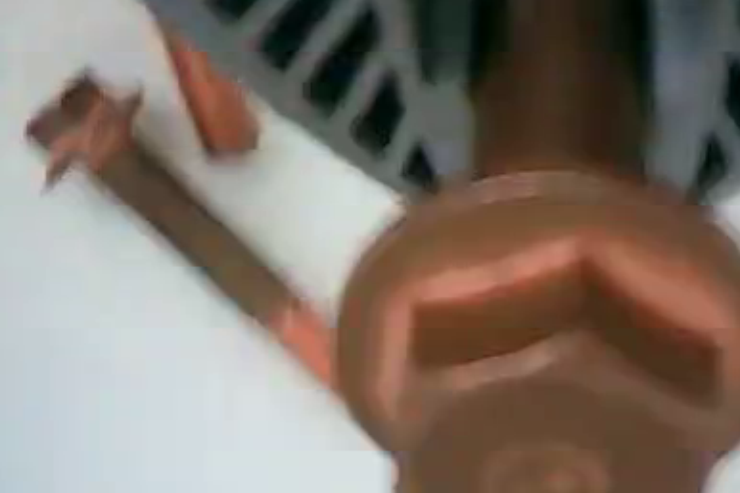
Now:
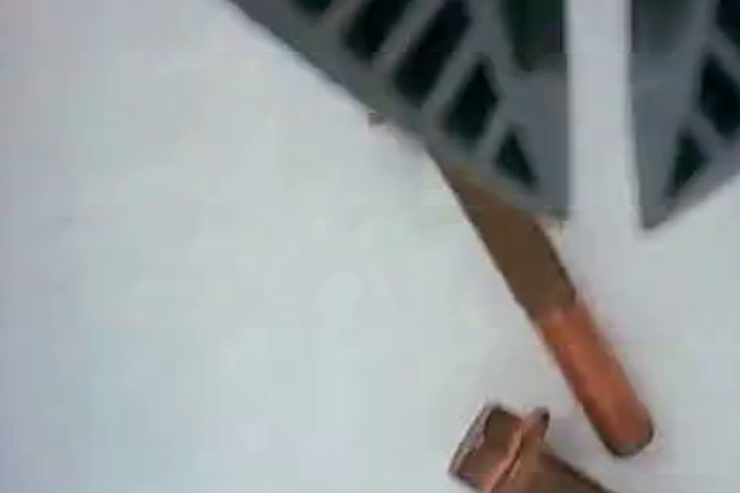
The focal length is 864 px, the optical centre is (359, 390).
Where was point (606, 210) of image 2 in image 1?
out of view
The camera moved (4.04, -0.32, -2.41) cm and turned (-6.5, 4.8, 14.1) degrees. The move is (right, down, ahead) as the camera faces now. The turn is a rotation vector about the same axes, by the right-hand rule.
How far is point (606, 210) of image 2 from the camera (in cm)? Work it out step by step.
Same point in image 1: out of view, so can't triangulate
Depth ≈ 33.3 cm
